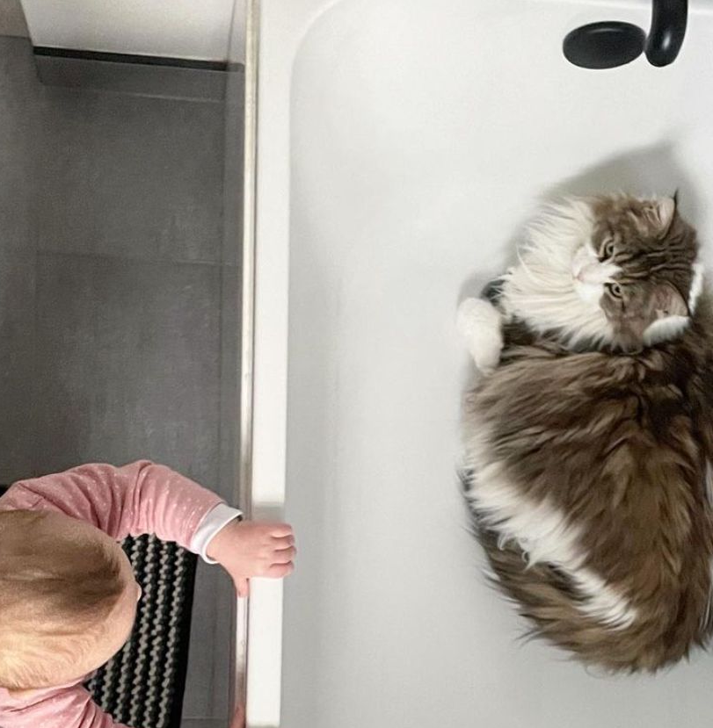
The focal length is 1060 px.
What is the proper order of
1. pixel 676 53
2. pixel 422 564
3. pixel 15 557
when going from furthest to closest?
pixel 422 564, pixel 676 53, pixel 15 557

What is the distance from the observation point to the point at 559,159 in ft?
4.74

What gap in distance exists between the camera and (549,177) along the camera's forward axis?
1459 millimetres

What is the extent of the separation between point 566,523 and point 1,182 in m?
0.95

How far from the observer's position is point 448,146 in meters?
1.42

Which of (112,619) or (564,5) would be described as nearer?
(112,619)

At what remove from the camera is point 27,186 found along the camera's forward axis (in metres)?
1.57

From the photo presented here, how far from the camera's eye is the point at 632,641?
1253 mm

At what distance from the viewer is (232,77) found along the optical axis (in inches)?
58.6

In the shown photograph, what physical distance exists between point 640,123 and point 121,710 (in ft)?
3.33

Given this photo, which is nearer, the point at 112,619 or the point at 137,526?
the point at 112,619

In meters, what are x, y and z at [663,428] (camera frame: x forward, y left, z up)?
(1.27, -0.37, -0.08)

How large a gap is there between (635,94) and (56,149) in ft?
2.74

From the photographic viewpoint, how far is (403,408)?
1.42m

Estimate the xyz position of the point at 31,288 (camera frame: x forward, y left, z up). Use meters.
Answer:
(1.54, 0.47, 0.11)

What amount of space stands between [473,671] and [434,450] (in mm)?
292

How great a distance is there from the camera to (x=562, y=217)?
1.40 meters

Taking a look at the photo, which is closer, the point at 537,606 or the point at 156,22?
the point at 537,606

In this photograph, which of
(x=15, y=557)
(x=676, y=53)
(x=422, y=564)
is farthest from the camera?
(x=422, y=564)

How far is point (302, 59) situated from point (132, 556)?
661 millimetres

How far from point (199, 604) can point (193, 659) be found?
0.24 feet

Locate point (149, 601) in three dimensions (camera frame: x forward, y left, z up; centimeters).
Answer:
(137, 27, -31)

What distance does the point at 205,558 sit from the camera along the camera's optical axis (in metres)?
1.11
